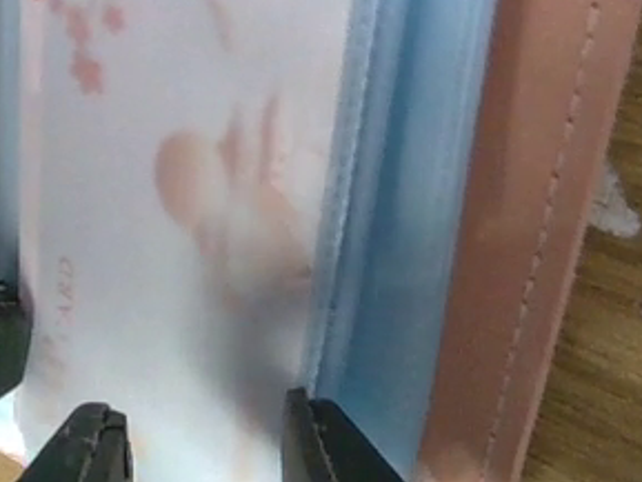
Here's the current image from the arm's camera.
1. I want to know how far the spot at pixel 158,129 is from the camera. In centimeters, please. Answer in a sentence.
Looking through the camera, the spot at pixel 158,129 is about 10.4cm away.
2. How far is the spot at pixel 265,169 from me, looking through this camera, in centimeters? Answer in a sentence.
The spot at pixel 265,169 appears at a camera distance of 9.7cm.
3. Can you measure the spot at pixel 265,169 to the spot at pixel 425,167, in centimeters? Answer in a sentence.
The Euclidean distance from the spot at pixel 265,169 to the spot at pixel 425,167 measures 1.8cm.
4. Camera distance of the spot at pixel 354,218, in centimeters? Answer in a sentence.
The camera sees the spot at pixel 354,218 at a depth of 9.7cm.
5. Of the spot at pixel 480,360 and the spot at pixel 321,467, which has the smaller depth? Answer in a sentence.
Measured from the camera, the closer of the spot at pixel 480,360 and the spot at pixel 321,467 is the spot at pixel 321,467.
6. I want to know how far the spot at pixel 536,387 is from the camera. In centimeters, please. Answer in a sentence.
The spot at pixel 536,387 sits 10.9cm from the camera.
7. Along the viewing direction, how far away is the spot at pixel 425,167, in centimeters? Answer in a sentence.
The camera is separated from the spot at pixel 425,167 by 9.7cm.
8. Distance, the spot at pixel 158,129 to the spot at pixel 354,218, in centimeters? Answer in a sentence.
The vector from the spot at pixel 158,129 to the spot at pixel 354,218 has a length of 2.7cm.
